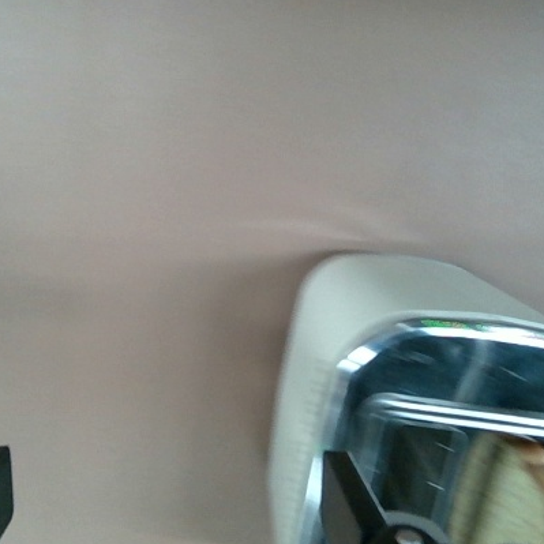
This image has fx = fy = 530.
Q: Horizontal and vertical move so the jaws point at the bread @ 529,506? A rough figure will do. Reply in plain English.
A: The offset is 167 millimetres right and 64 millimetres down.
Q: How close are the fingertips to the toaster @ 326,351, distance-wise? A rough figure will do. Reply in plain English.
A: 158 millimetres, roughly.
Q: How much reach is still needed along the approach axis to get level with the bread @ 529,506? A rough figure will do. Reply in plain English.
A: About 79 millimetres along the axis.
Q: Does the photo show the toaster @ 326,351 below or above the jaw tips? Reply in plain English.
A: In the photo, the toaster @ 326,351 is above the jaw tips.
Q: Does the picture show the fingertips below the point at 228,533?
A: No.
